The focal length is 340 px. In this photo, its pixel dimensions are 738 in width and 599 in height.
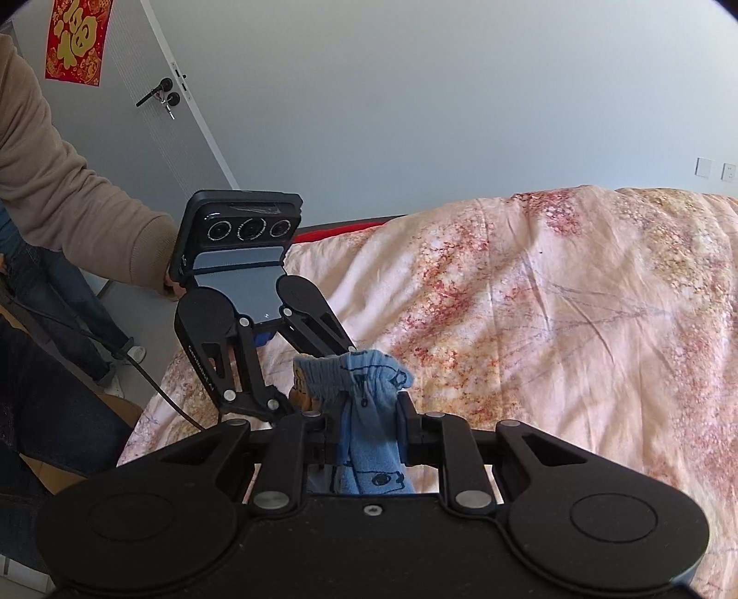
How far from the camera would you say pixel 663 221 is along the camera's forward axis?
31.1 centimetres

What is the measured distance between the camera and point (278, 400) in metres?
0.200

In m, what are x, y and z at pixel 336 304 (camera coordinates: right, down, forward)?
(-0.045, -0.017, 0.418)

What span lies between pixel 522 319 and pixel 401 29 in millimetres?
997

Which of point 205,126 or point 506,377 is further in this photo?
point 205,126

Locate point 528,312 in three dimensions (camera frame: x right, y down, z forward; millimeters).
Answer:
(158, -7, 329)

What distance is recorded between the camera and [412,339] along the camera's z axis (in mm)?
370

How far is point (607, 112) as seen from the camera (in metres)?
0.850

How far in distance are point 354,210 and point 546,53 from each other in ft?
3.111

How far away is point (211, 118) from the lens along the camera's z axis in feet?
3.275

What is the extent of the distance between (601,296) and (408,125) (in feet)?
3.213

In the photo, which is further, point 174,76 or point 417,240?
point 174,76

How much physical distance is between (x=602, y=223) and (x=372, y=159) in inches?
38.19

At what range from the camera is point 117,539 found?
0.118ft

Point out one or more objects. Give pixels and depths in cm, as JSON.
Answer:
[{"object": "door", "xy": [151, 106], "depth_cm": 86.0}]

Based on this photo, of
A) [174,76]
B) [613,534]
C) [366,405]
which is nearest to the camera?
[613,534]

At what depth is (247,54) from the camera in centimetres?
82.5

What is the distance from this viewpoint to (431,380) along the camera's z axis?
12.90 inches
